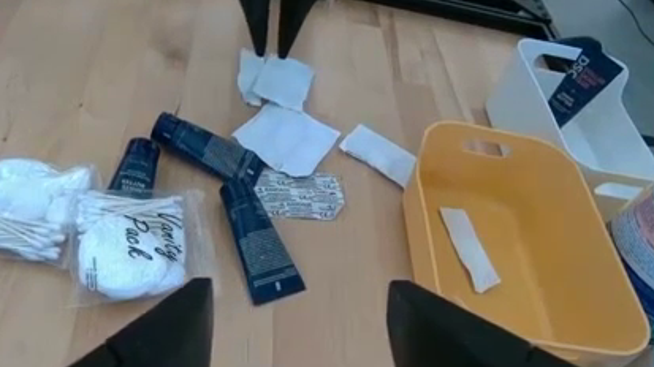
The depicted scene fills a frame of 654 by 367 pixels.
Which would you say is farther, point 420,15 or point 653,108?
point 653,108

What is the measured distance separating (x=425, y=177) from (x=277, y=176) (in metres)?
0.139

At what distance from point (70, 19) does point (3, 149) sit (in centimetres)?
19.6

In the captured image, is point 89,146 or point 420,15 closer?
point 89,146

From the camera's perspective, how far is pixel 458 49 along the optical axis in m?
0.717

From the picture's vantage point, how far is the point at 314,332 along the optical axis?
38.4 centimetres

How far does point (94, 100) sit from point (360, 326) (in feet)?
1.037

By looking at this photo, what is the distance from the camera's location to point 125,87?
0.489 meters

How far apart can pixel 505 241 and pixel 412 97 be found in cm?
20.4

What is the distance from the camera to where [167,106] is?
19.21 inches

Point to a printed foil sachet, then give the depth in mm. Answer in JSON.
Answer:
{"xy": [301, 196], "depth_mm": 465}

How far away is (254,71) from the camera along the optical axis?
559mm

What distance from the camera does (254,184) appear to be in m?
0.455

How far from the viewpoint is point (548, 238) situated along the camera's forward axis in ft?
1.587

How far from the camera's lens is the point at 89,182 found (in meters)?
0.383

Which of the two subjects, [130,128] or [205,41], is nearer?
[130,128]

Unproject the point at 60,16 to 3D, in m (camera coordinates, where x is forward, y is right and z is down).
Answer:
(0.529, -0.285, -0.180)

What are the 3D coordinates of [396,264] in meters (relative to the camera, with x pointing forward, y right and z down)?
(0.451, 0.058, 0.070)
